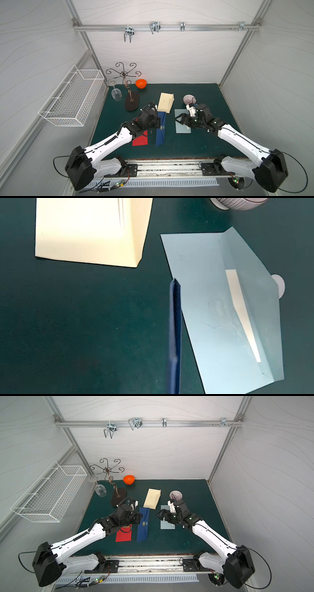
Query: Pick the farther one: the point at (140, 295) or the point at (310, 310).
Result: The point at (310, 310)
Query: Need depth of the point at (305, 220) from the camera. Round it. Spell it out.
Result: Twenty-one inches
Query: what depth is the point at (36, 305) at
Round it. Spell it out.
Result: Eleven inches
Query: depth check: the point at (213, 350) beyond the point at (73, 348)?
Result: Yes
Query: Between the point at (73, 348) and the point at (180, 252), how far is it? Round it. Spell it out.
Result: Eight inches
